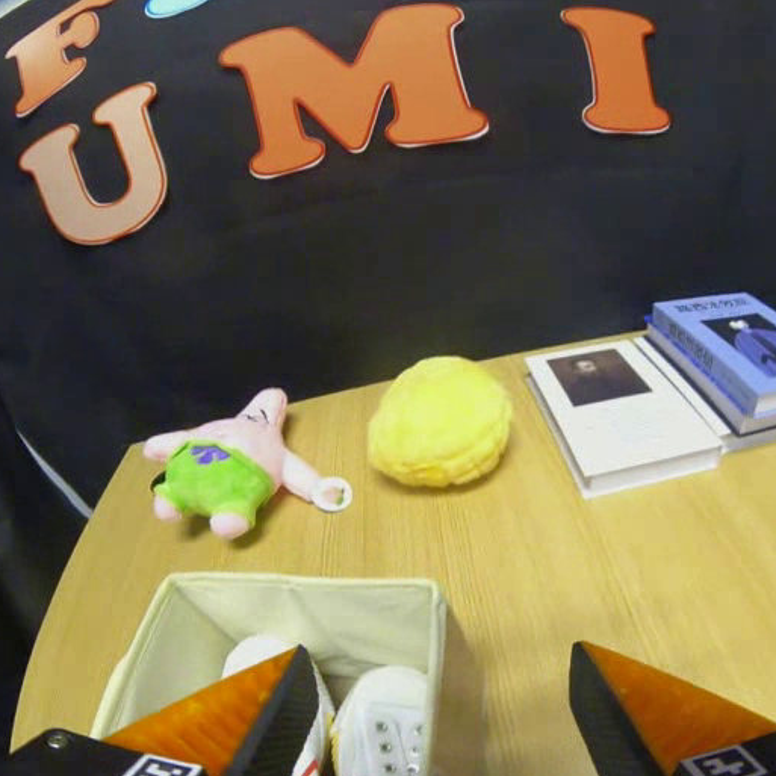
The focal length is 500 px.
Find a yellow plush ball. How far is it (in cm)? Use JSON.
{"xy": [440, 422], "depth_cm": 48.0}
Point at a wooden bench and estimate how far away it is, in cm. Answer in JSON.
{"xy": [761, 571], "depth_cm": 36.6}
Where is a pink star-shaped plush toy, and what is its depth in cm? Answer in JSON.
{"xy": [236, 463], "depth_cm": 49.6}
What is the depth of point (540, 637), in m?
0.37
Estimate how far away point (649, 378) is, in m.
0.58
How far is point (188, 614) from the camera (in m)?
0.29
